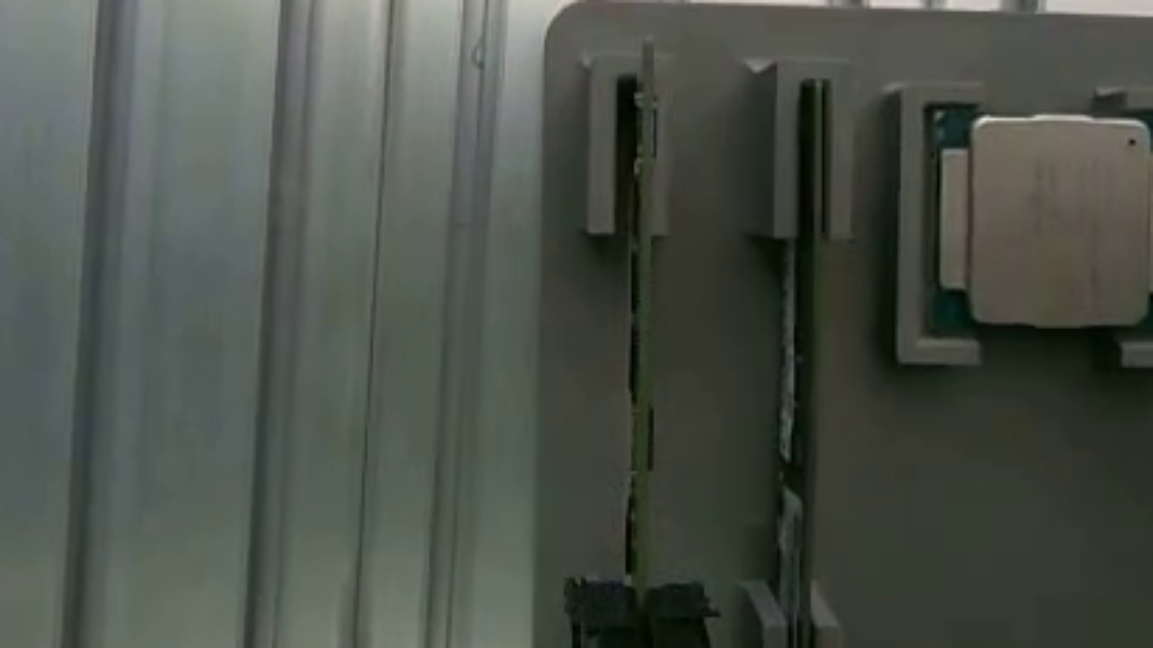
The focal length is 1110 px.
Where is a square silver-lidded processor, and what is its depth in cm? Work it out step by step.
Pixel: (1064, 206)
Opposite edges: (1061, 116), (1061, 326)
Size in pixels = 326 - 116 = 210 px
Actual size ~ 4.3 cm
Depth = focal length * actual size / size in pixels = 1110 * 4.3 / 210 = 22.7 cm
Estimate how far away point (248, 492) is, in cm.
24.0
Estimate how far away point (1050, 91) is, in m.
0.240
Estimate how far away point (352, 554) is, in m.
0.241
